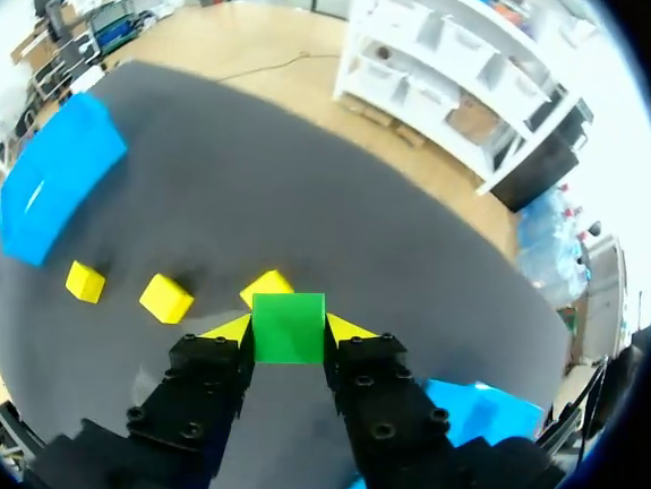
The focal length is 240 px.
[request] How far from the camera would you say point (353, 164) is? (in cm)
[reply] 25.7 cm
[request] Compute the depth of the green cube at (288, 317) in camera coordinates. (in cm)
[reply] 10.4 cm
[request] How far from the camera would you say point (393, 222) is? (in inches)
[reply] 9.5 in
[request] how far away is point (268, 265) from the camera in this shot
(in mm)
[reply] 208 mm
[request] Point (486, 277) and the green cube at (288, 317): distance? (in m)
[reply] 0.254 m
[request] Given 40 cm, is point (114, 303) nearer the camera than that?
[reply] Yes
